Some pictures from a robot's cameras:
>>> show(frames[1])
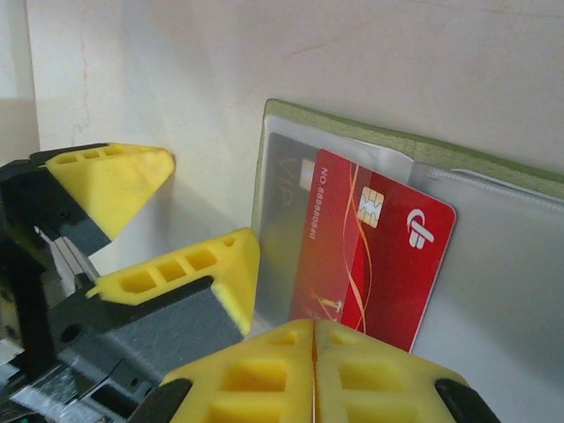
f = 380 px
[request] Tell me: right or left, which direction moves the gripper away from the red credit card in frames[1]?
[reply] Left
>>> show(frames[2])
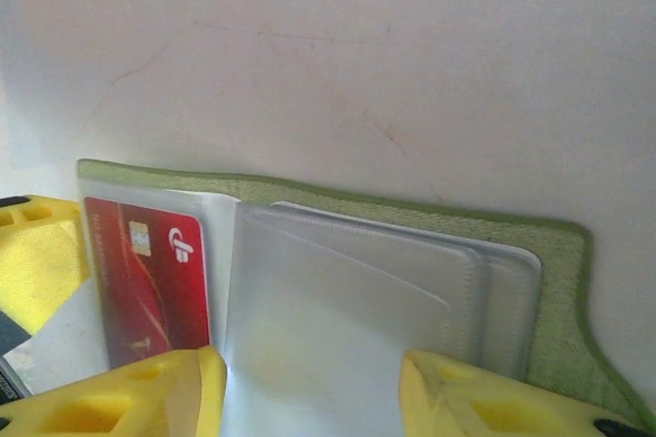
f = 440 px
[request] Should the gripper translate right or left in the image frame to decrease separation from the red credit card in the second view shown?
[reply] Left
